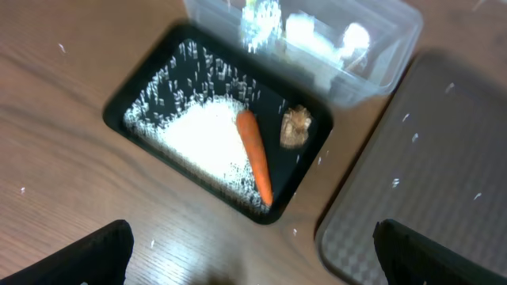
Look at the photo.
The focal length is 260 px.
Query: Robot gripper fingers open to 30 cm: is the shallow black tray at (287,171) too wide to fit between them?
Result: Nope.
Query: How should the shallow black tray at (287,171) be displaced, using the camera's left/right, up/down and forward/back directions, so that it sits where the carrot at (247,126) is? Report lengths in cm. Count right and down and forward as positive.
Result: [-5.9, -6.5, -1.7]
